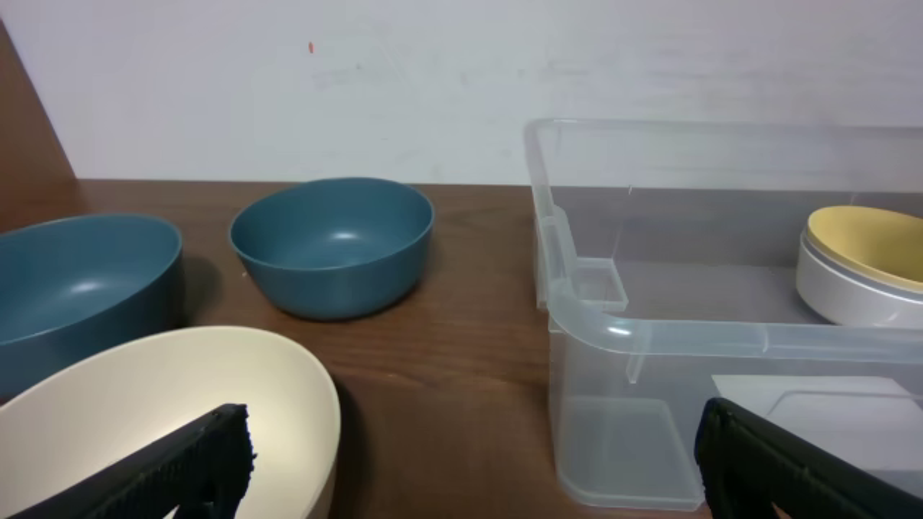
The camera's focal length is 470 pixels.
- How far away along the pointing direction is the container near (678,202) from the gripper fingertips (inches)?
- 12.5in
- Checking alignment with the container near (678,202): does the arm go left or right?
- right
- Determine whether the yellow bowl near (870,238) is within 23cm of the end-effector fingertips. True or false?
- false
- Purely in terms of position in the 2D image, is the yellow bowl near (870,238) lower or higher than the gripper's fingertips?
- higher
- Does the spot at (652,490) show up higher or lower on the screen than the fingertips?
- lower
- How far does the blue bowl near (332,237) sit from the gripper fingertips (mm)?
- 400mm
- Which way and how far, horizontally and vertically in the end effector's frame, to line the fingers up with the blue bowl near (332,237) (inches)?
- left 5.2in; down 4.5in
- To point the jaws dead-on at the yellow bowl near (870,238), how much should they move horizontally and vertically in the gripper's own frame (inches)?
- right 12.1in; down 2.6in
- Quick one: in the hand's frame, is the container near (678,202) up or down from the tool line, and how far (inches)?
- down 2.4in
